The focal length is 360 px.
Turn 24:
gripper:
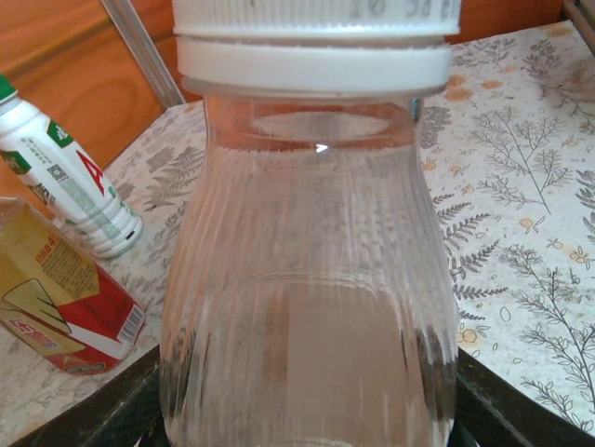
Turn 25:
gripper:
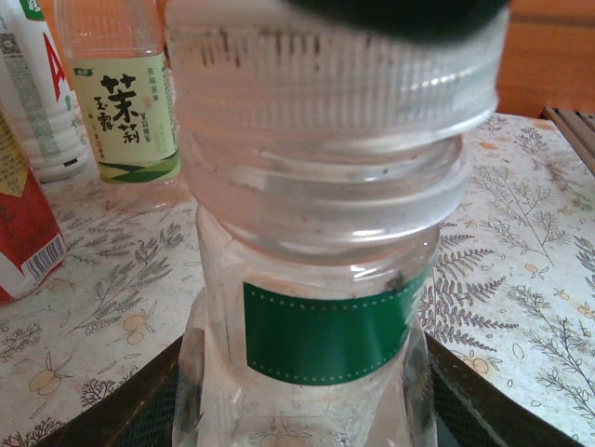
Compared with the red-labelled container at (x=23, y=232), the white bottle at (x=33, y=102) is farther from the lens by 9 centimetres.
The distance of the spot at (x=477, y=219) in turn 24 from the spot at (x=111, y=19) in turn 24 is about 76 centimetres.
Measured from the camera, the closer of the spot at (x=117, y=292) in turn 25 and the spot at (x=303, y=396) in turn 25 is the spot at (x=303, y=396) in turn 25.
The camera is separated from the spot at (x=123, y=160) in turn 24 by 63 centimetres.
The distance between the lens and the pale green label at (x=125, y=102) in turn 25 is 24 centimetres.
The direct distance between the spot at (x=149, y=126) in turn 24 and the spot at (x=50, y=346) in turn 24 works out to 56 centimetres.
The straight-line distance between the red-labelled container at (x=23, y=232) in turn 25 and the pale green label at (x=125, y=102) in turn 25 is 10 centimetres.
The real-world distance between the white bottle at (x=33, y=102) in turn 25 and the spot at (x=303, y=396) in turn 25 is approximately 33 centimetres.
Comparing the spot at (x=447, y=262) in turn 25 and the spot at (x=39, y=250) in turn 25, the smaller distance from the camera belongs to the spot at (x=39, y=250) in turn 25.
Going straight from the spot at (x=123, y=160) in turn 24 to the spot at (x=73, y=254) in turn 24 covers 41 centimetres.
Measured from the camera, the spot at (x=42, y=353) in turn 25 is 18 centimetres away.
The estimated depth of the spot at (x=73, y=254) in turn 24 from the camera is 26 centimetres.
